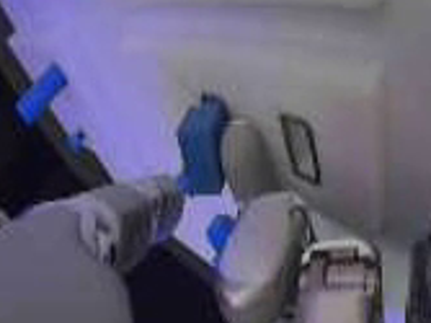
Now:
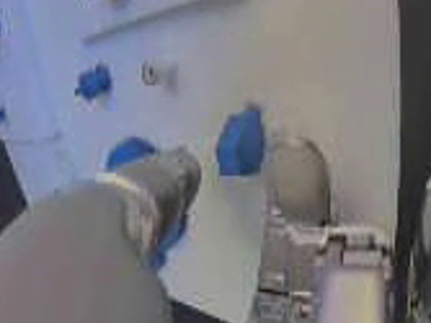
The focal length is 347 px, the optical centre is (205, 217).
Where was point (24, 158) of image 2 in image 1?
[108, 153]
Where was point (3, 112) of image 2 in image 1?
[84, 133]
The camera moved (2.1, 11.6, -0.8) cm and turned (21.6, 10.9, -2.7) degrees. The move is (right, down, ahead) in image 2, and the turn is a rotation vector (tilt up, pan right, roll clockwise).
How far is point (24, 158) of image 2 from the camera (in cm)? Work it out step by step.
Same point in image 1: (108, 153)
Lens distortion: too large to triangulate
Depth ~ 32.6 cm
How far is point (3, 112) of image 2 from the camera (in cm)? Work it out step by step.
Same point in image 1: (84, 133)
Lens distortion: too large to triangulate
Depth ~ 27.3 cm
